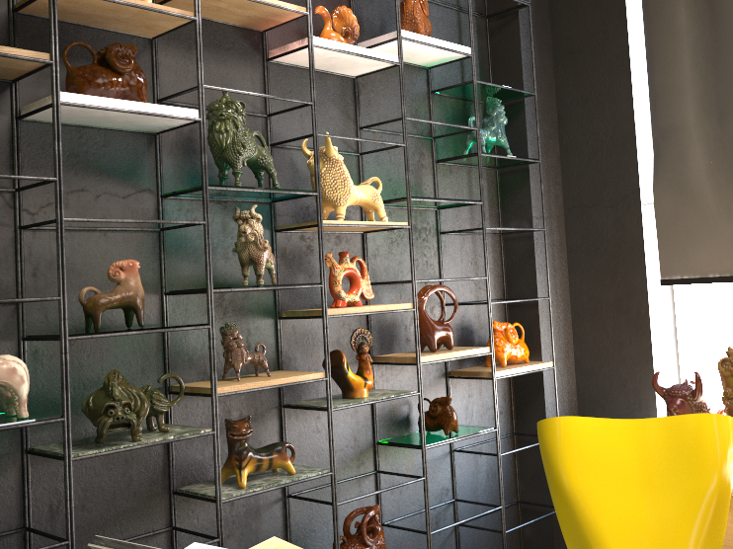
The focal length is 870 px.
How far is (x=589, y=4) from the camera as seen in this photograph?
441 centimetres

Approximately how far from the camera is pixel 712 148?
4.00m

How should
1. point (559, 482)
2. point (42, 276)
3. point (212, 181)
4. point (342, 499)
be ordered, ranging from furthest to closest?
1. point (342, 499)
2. point (212, 181)
3. point (559, 482)
4. point (42, 276)

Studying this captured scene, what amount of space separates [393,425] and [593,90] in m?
2.00

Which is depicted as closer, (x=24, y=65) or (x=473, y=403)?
(x=24, y=65)

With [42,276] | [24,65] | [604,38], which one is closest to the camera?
[24,65]

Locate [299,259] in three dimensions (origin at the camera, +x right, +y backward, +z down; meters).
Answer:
(-0.26, -3.47, -0.06)

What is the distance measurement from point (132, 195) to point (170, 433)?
0.81 m

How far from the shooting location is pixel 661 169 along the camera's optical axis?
4169 millimetres

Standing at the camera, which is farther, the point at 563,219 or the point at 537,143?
the point at 563,219

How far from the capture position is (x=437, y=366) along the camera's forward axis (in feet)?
13.2

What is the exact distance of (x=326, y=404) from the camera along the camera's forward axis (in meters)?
3.29

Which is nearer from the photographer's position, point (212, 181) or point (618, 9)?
point (212, 181)

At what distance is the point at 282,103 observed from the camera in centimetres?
345

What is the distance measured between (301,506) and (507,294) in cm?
163

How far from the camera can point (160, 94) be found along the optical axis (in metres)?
3.05

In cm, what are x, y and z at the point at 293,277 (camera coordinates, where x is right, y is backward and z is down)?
(-28, -345, 1)

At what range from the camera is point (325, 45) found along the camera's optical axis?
129 inches

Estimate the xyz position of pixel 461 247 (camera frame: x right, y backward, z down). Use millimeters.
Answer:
(461, -4215, -132)

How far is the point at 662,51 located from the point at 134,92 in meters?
2.62

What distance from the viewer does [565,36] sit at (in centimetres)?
451

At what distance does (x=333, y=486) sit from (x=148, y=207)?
1181 millimetres

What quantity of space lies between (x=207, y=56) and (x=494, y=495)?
2481 millimetres
